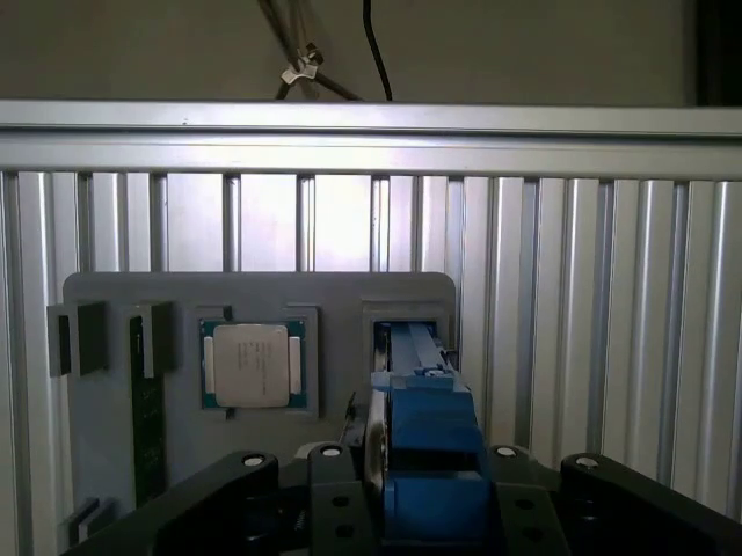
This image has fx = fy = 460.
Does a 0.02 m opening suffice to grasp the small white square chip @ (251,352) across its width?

nope

